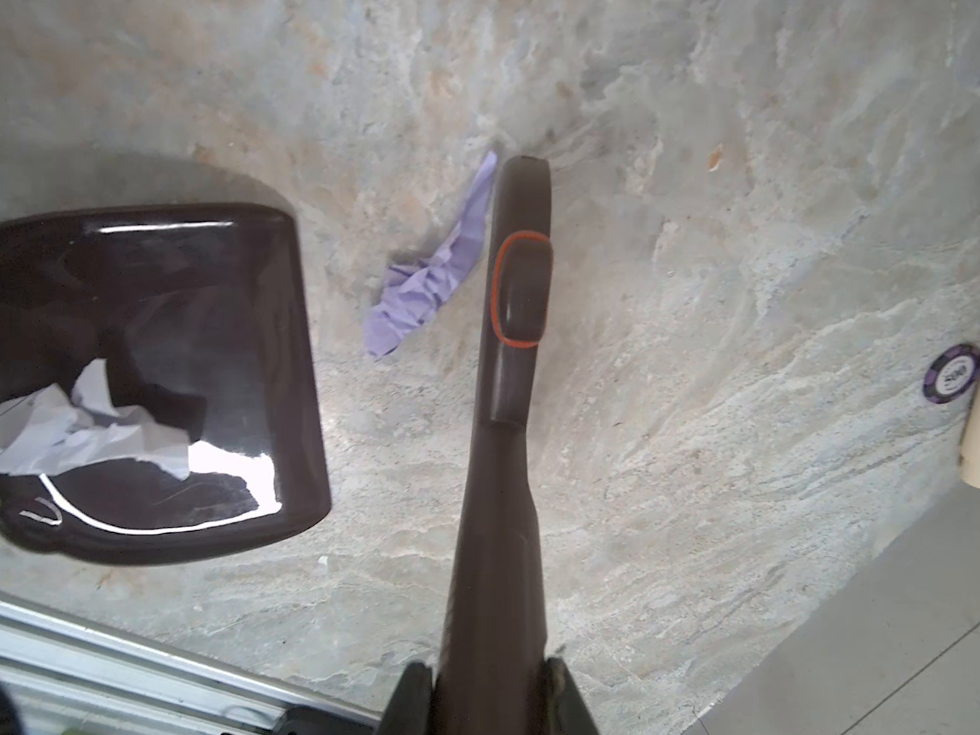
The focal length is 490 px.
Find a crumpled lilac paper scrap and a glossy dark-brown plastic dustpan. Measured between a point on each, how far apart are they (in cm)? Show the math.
Crumpled lilac paper scrap: at (434, 282), depth ≈ 24.8 cm
Glossy dark-brown plastic dustpan: at (222, 303), depth ≈ 22.7 cm
Difference in the image plane ≈ 9.7 cm
Depth difference = 24.8 - 22.7 = 2.1 cm
Straight-line distance = sqrt(difference in the image plane^2 + depth difference^2) = sqrt(9.7^2 + 2.1^2) = 9.9 cm
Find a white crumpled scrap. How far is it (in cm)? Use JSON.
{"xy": [88, 433], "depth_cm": 22.1}
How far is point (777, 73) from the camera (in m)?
0.23
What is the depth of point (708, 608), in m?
0.39
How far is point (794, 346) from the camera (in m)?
0.30
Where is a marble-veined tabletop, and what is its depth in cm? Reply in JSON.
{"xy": [742, 282], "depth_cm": 27.8}
